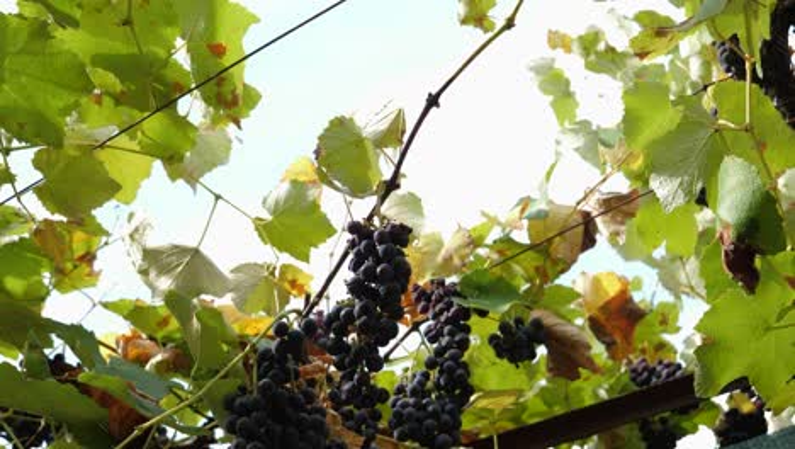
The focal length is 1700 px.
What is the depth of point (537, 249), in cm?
214.0
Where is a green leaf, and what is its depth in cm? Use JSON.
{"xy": [685, 159], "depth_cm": 170.8}
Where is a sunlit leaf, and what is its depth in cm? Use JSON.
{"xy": [294, 220], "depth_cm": 194.8}
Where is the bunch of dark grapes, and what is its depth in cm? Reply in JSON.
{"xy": [518, 339], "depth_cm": 197.7}
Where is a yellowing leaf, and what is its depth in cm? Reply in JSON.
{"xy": [610, 312], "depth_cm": 234.2}
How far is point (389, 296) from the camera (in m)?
1.71
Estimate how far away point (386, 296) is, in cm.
170.9
